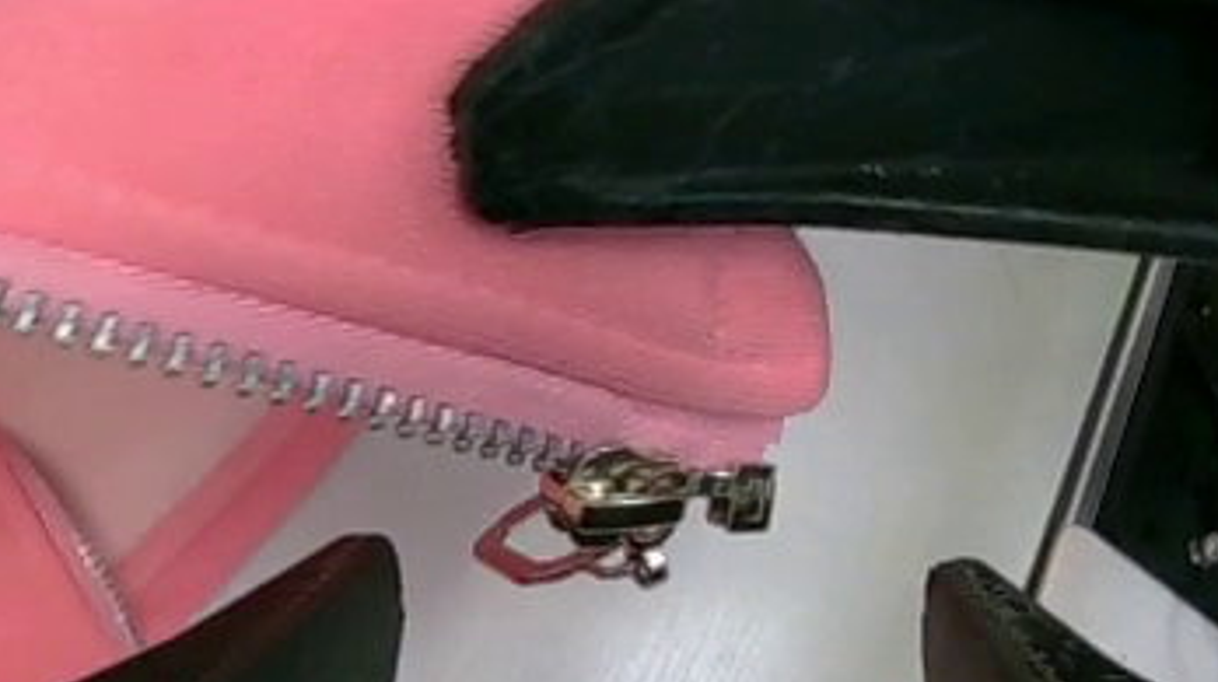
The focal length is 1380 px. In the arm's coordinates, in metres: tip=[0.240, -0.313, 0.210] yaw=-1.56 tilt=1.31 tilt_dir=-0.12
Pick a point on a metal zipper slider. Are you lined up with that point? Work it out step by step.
Metal zipper slider: pixel (631, 501)
Where the gripper would land if lowered straight down: (651, 582)
Error right in the picture ≈ -0.011 m
Error up in the picture ≈ 0.002 m
Picture right, in the arm's axes = (cos(yaw), sin(yaw)) = (cos(-1.56), sin(-1.56)) = (0.011, -1.000)
Picture up, in the arm's axes = (-sin(yaw), cos(yaw)) = (1.000, 0.011)
Move = error right × picture right + error up × picture up = -0.011 × (0.011, -1.000) + 0.002 × (1.000, 0.011) = (0.002, 0.011) m
New position = tip + move = (0.240, -0.313) + (0.002, 0.011) = (0.242, -0.302) m
Length of the move = √(0.002² + 0.011²) = 0.011 m
Lined up (within 0.02 m)? 0.011 < 0.02, so yes
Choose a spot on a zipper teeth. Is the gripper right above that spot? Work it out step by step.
Zipper teeth: pixel (8, 306)
Where the gripper would land if lowered straight down: (651, 582)
Error right in the picture ≈ -0.066 m
Error up in the picture ≈ 0.007 m
Picture right, in the arm's axes = (cos(yaw), sin(yaw)) = (cos(-1.56), sin(-1.56)) = (0.011, -1.000)
Picture up, in the arm's axes = (-sin(yaw), cos(yaw)) = (1.000, 0.011)
Move = error right × picture right + error up × picture up = -0.066 × (0.011, -1.000) + 0.007 × (1.000, 0.011) = (0.006, 0.066) m
New position = tip + move = (0.240, -0.313) + (0.006, 0.066) = (0.246, -0.247) m
Length of the move = √(0.006² + 0.066²) = 0.066 m
Lined up (within 0.02 m)? 0.066 ≥ 0.02, so no
